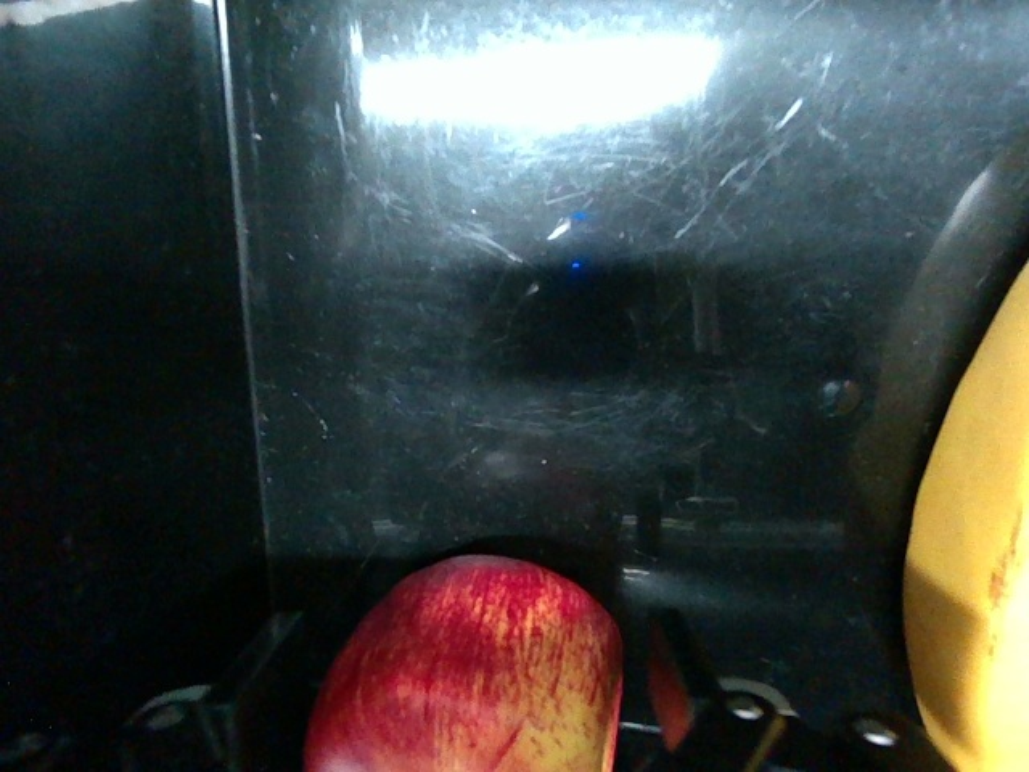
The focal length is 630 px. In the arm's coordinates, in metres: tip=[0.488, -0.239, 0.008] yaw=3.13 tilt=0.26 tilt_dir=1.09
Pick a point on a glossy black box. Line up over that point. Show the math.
Glossy black box: at (531, 322)
Spot straight below the gripper: (488, 596)
Offset right in the picture ≈ 0.012 m
Offset up in the picture ≈ 0.079 m
Picture right, in the arm's axes = (cos(yaw), sin(yaw)) = (cos(3.13), sin(3.13)) = (-1.000, 0.012)
Picture up, in the arm's axes = (-sin(yaw), cos(yaw)) = (-0.012, -1.000)
Move = offset right * picture right + offset up * picture up = 0.012 * (-1.000, 0.012) + 0.079 * (-0.012, -1.000) = (-0.013, -0.079) m
New position = tip + move = (0.488, -0.239) + (-0.013, -0.079) = (0.475, -0.318) m
Length of the move = sqrt((-0.013)^2 + (-0.079)^2) = 0.080 m
Lined up before moving (within 0.02 m)? 0.080 >= 0.02, so no
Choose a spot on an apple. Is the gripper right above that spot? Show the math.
Apple: at (470, 663)
Spot straight below the gripper: (488, 596)
Offset right in the picture ≈ 0.004 m
Offset up in the picture ≈ 0.015 m, ignoring height (the point only appears below the landing spot because of the viewpoint)
Picture right, in the arm's axes = (cos(yaw), sin(yaw)) = (cos(3.13), sin(3.13)) = (-1.000, 0.012)
Picture up, in the arm's axes = (-sin(yaw), cos(yaw)) = (-0.012, -1.000)
Move = offset right * picture right + offset up * picture up = 0.004 * (-1.000, 0.012) + 0.015 * (-0.012, -1.000) = (-0.004, -0.015) m
New position = tip + move = (0.488, -0.239) + (-0.004, -0.015) = (0.484, -0.254) m
Length of the move = sqrt((-0.004)^2 + (-0.015)^2) = 0.016 m
Lined up (within 0.02 m)? 0.016 < 0.02, so yes
